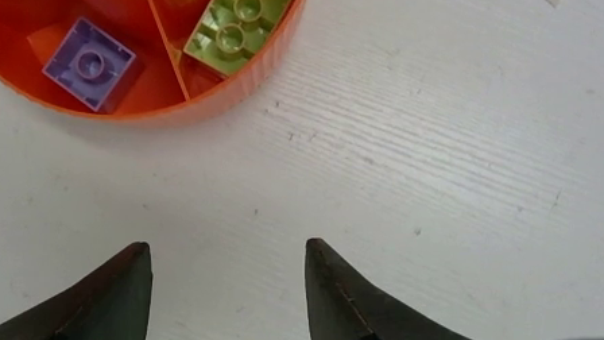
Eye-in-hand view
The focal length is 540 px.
How wide does the purple brick measure? Use cm. Just the number.
3.4
What's the distance from my viewpoint to the purple brick? Use cm. Just the number.
25.1
